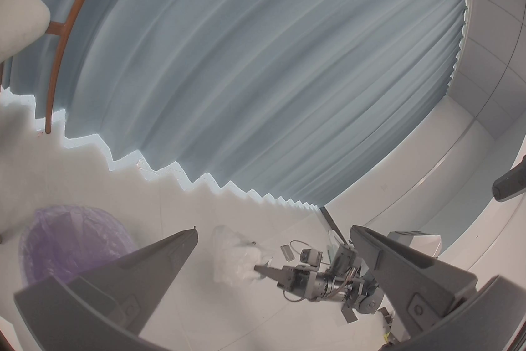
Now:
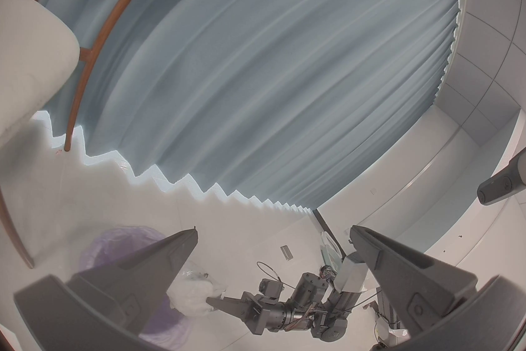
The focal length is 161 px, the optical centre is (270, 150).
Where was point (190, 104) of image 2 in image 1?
[163, 73]
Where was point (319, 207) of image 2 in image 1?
[326, 204]
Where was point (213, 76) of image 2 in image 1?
[187, 39]
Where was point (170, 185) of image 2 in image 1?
[153, 173]
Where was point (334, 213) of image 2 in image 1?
[342, 211]
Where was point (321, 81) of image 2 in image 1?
[320, 52]
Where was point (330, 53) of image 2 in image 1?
[330, 21]
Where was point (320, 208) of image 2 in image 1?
[328, 205]
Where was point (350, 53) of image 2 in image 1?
[352, 22]
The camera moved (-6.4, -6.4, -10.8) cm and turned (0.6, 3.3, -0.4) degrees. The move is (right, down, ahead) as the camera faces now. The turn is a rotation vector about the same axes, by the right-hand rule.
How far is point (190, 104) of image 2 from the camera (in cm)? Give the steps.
Same point in image 1: (163, 73)
Lens distortion: too large to triangulate
Estimated depth ~ 46.3 cm
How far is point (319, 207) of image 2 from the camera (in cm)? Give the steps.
Same point in image 1: (326, 204)
Lens distortion: small
Corrected for the turn = (326, 204) rotated by (-0.6, -3.3, 0.4) degrees = (316, 205)
Shift in x = 316 - 319 = -3 px, too small to triangulate
Estimated depth ~ 250.3 cm
